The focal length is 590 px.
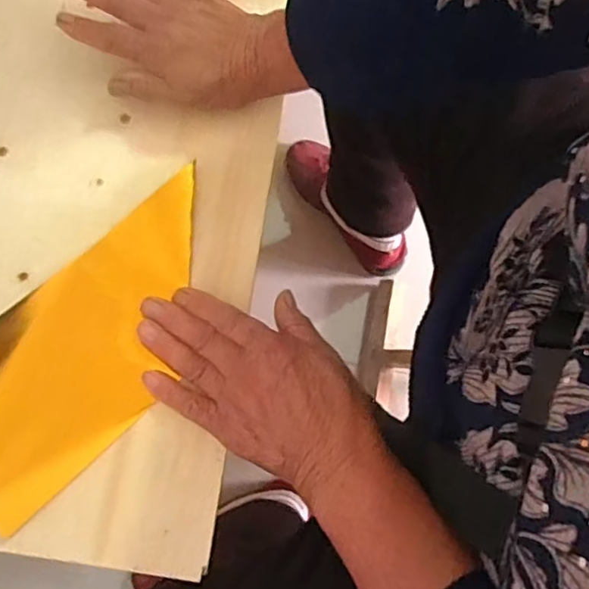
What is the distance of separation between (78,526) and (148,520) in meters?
0.04

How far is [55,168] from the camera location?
0.42 m

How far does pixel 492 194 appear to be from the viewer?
466 millimetres

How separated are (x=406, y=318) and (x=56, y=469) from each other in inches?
21.19

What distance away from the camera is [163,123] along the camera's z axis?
0.43 metres

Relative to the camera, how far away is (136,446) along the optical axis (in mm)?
383

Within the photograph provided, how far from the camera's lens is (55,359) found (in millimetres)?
381

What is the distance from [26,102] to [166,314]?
200 mm

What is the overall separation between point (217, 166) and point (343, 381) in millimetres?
178

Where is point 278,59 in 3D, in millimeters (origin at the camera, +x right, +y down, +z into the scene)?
(-11, -158, 382)

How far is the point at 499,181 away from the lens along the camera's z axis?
45.9cm

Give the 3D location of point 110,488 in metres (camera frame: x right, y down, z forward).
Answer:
(-0.115, 0.119, 0.373)

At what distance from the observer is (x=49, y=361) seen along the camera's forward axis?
380 mm

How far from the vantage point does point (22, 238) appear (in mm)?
409

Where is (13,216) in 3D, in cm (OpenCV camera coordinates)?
(-20.1, -5.7, 41.2)

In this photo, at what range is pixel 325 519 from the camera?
0.34m
